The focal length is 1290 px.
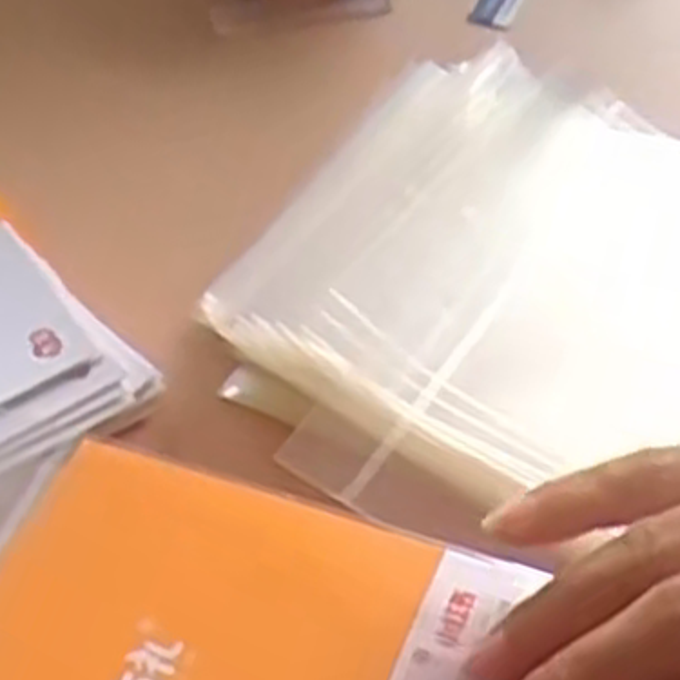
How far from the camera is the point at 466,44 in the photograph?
1.852ft

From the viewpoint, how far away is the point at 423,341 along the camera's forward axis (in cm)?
38.9

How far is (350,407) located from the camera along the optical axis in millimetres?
385

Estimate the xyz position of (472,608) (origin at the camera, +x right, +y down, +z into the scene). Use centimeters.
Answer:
(2.9, 5.8, 28.0)

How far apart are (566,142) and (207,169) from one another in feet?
0.712

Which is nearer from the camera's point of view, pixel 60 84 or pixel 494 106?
pixel 494 106

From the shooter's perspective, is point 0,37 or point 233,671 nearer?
point 233,671

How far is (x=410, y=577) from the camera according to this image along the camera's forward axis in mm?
287

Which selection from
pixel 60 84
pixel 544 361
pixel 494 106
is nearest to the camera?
pixel 544 361

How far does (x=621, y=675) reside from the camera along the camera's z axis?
24.2 centimetres

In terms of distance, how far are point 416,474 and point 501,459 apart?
1.06 inches

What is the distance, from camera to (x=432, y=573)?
0.939ft

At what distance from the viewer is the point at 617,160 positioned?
43.6 cm

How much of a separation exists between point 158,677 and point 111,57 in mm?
377

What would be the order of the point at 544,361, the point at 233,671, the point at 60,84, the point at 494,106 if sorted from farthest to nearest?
the point at 60,84 > the point at 494,106 > the point at 544,361 > the point at 233,671

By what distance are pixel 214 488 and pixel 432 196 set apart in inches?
6.09

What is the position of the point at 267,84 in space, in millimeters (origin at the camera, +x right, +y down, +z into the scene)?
(-33, -115, 580)

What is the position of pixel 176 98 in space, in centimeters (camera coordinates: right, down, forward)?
(-7.5, -11.0, 58.9)

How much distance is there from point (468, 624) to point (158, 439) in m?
0.163

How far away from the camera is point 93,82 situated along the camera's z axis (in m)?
0.596

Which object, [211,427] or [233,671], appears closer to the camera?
[233,671]

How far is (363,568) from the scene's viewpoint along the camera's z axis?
0.953 feet
